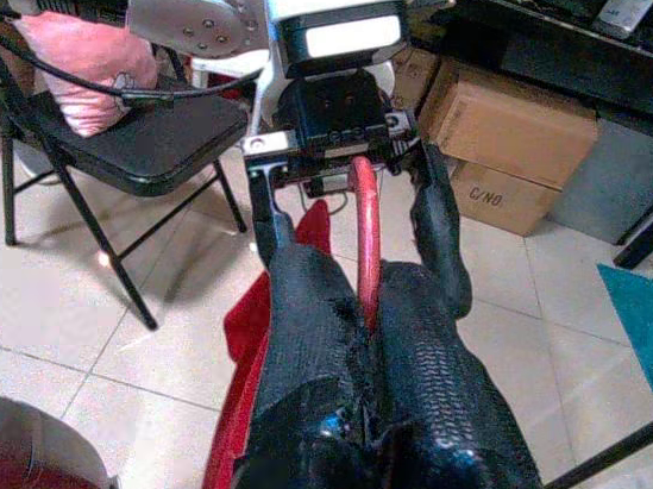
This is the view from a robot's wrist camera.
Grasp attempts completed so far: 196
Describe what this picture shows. A gripper with black fingers and a curved red piece between them points down at a pale tiled floor, with a folding chair holding a pink cushion on the left and brown boxes under a dark table on the right.
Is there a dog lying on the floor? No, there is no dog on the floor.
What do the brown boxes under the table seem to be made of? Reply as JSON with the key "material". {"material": "cardboard"}
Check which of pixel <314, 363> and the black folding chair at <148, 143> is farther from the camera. The black folding chair at <148, 143>.
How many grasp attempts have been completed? 196 grasp attempts
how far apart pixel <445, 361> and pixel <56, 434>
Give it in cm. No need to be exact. 49cm.
